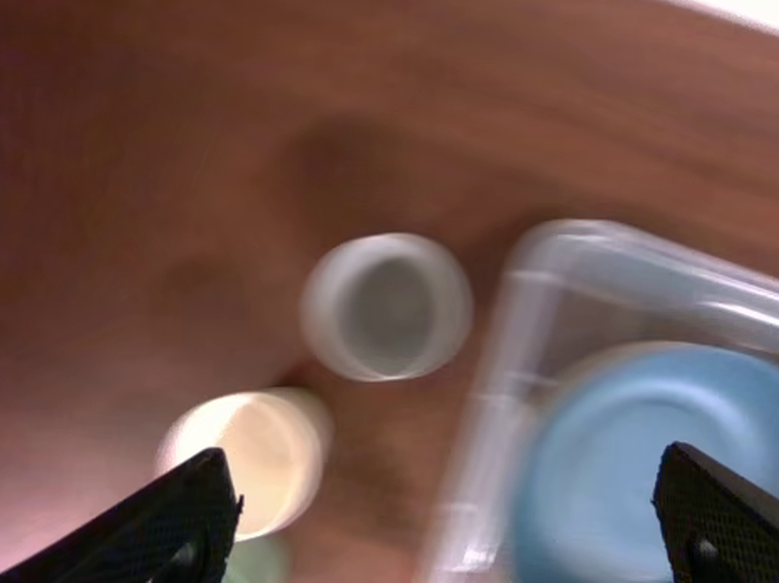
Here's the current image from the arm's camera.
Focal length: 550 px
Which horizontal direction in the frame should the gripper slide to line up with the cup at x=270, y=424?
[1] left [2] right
1
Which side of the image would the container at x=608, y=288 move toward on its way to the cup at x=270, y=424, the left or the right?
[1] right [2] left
2
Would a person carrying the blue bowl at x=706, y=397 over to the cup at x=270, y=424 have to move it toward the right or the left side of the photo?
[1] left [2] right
1
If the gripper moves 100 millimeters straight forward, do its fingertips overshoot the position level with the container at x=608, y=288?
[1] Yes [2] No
2
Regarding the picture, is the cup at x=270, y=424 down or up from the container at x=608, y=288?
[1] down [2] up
1
